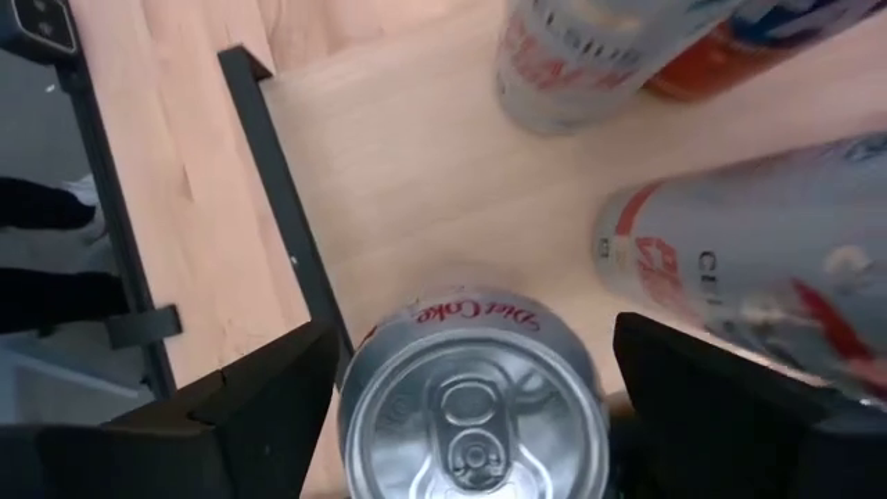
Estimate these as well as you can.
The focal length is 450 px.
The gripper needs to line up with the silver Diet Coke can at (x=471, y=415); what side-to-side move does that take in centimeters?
0.4 centimetres left
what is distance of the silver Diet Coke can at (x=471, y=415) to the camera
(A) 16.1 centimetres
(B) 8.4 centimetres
(B) 8.4 centimetres
